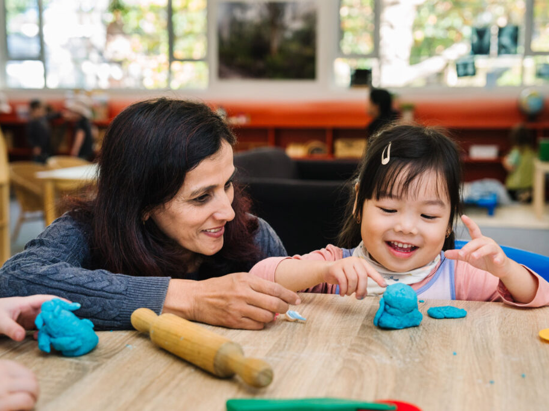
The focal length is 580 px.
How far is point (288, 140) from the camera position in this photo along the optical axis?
8.79 metres

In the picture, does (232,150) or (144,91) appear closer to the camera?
(232,150)

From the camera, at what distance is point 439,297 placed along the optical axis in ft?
4.45

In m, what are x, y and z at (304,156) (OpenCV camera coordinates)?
(0.42, -0.70, 8.28)

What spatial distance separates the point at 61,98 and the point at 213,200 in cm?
885

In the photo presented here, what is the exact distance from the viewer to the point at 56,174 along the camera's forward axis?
4.24 m

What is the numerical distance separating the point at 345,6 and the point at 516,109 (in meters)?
2.83

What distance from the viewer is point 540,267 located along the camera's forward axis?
150 centimetres

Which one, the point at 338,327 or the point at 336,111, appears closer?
the point at 338,327

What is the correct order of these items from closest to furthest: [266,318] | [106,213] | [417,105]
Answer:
[266,318] → [106,213] → [417,105]

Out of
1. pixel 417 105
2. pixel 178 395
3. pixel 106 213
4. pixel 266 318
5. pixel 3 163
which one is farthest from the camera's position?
pixel 417 105

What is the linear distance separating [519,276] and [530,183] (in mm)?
6971

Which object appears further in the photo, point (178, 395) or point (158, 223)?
point (158, 223)

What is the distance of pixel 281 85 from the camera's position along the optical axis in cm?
865

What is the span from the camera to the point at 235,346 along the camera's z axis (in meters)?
0.80

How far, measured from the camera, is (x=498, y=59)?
315 inches

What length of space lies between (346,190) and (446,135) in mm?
1433

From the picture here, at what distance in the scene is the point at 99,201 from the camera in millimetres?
1289

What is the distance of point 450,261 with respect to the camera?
4.62 ft

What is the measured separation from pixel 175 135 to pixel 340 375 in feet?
2.19

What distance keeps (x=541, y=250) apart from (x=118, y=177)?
176 inches

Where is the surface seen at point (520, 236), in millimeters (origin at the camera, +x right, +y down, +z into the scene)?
(2323, 290, 5446)

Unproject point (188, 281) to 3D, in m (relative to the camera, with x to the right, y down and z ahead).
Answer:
(-0.16, 0.14, 1.08)
